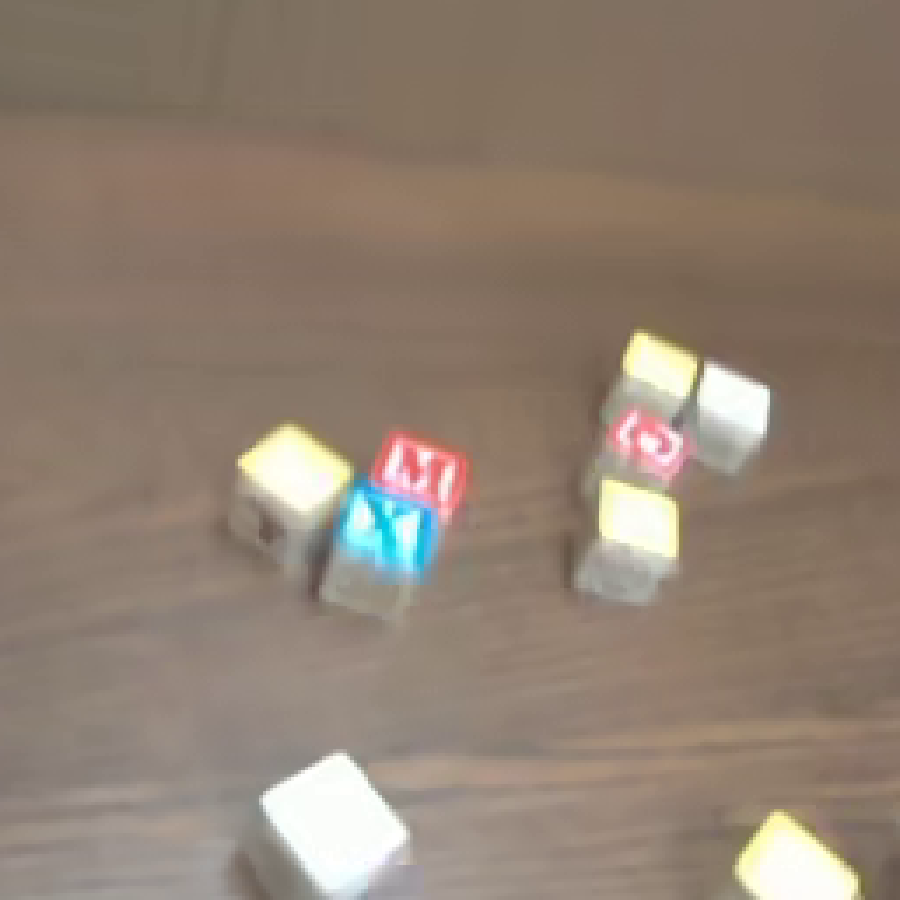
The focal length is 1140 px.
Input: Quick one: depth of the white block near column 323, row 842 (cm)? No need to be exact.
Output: approx. 30 cm
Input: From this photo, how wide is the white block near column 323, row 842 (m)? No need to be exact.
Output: approx. 0.04 m
